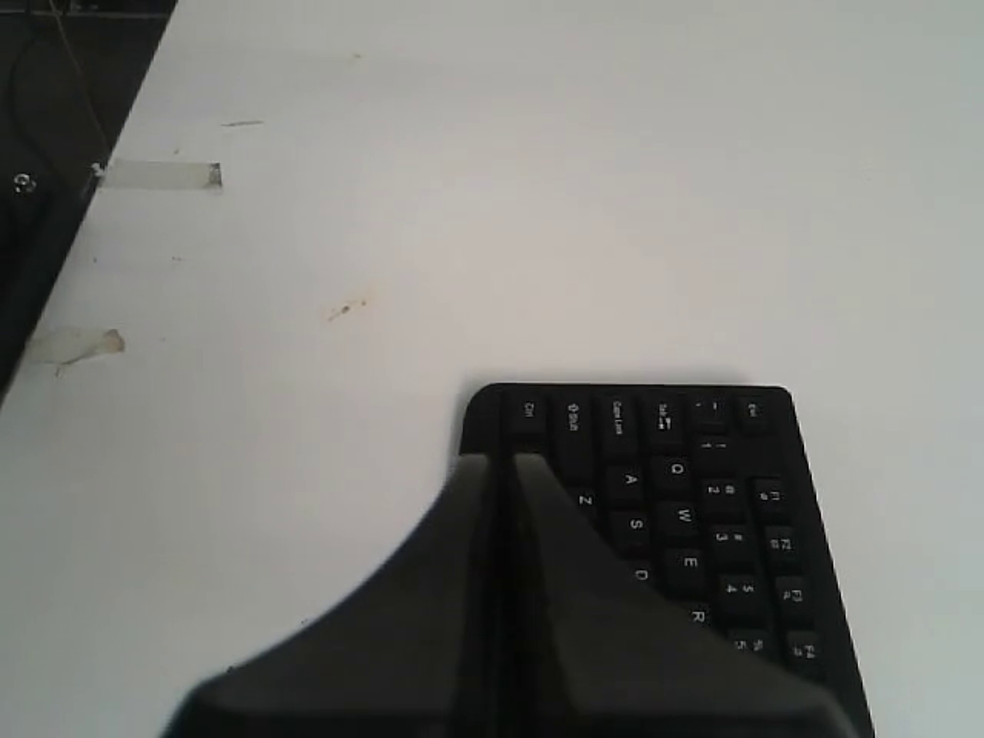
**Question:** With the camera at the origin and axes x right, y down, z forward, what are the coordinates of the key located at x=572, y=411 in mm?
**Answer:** 34, 31, 319

